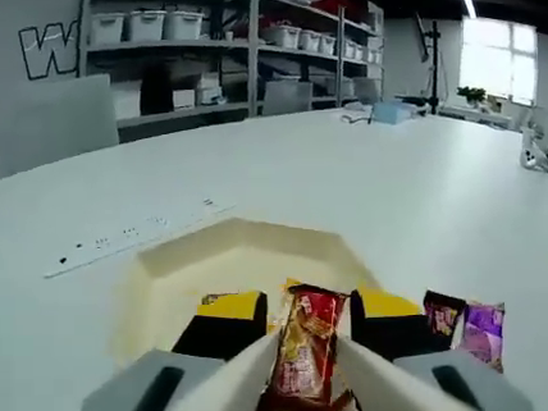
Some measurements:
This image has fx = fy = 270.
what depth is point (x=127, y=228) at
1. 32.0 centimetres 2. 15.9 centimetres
1
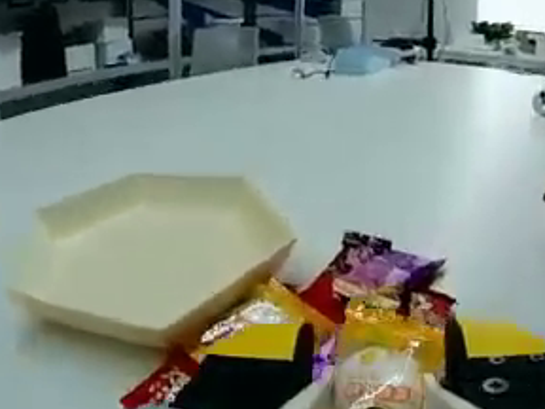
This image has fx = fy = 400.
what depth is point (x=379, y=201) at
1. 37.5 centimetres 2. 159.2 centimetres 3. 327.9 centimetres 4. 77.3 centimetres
1
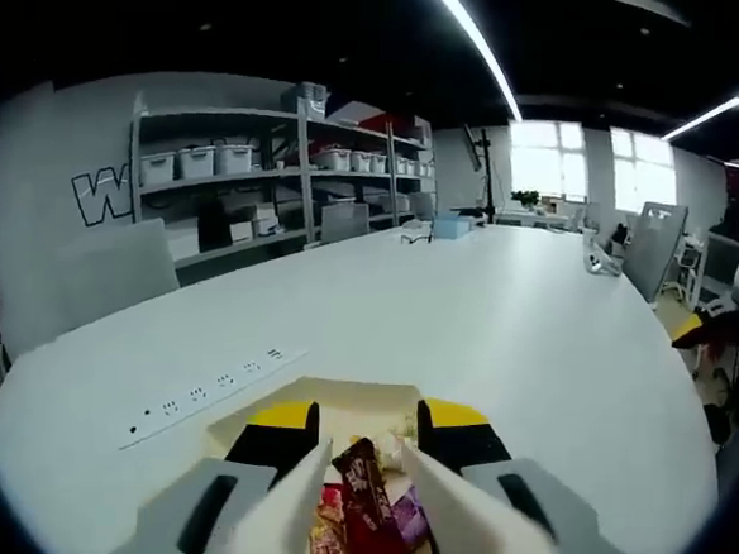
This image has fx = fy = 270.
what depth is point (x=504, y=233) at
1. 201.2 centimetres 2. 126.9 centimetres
2
